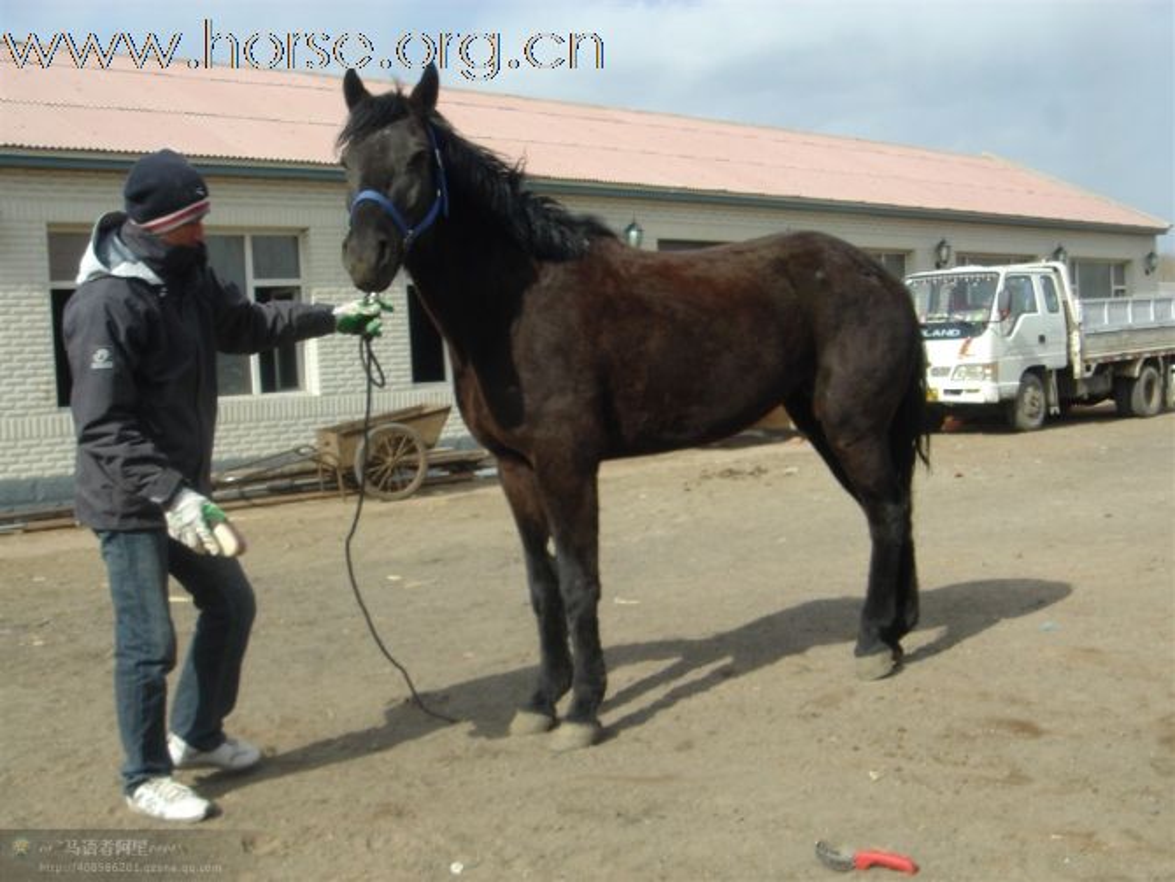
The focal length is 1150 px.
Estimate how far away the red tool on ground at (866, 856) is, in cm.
322.3
